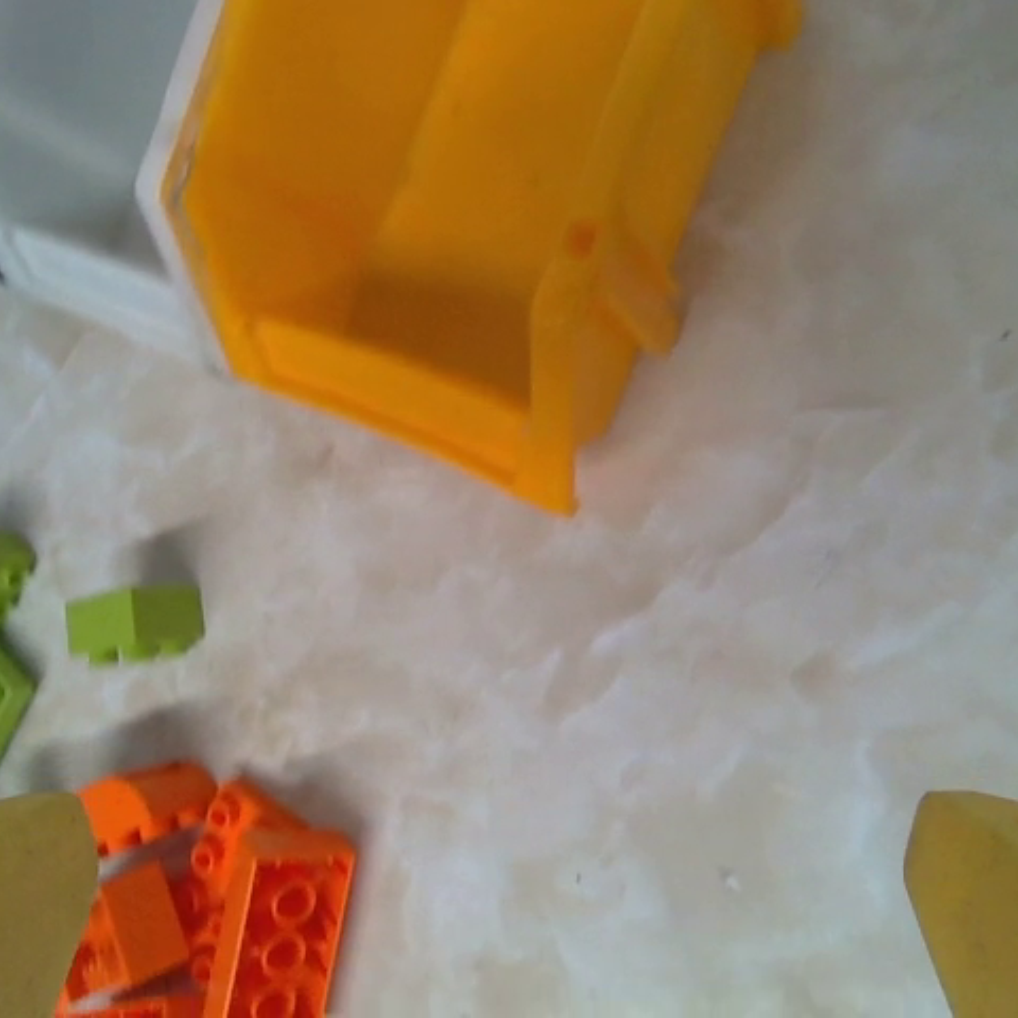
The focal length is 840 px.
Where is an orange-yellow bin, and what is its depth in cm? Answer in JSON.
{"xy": [433, 191], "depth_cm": 26.9}
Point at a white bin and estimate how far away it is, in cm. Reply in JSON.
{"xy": [51, 128], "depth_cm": 28.2}
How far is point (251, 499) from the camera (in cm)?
29.6
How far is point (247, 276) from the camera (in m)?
0.235
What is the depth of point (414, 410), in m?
0.230
